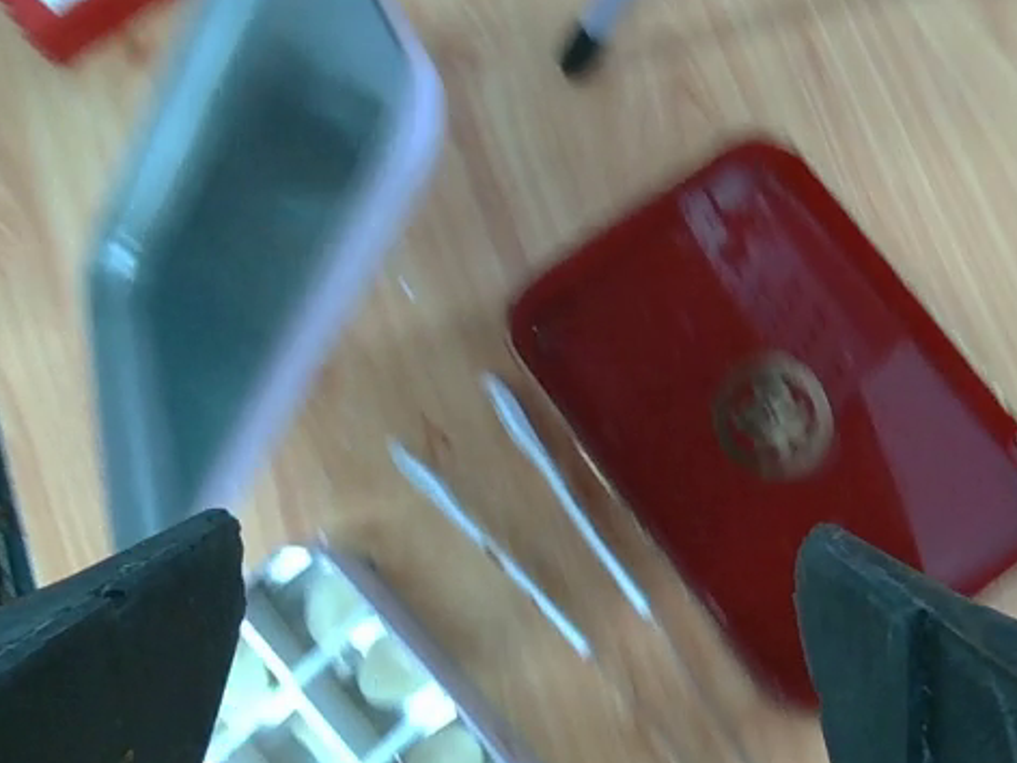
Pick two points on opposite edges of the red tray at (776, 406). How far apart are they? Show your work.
True span ≈ 16.8 cm
Opposite edges: (643, 523), (922, 309)
Apparent span = √((922 − 643)² + (523 − 309)²) = 352 px
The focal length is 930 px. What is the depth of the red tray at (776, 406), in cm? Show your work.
Distance from the camera = focal length × true span / apparent span = 930 × 16.8 / 352 = 44.4 cm
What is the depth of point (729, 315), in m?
0.44
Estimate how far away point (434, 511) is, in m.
0.43
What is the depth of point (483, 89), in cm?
47.1
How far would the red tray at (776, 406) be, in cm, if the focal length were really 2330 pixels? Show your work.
Distance from the camera = focal length × true span / apparent span = 2330 × 16.8 / 352 = 111.2 cm
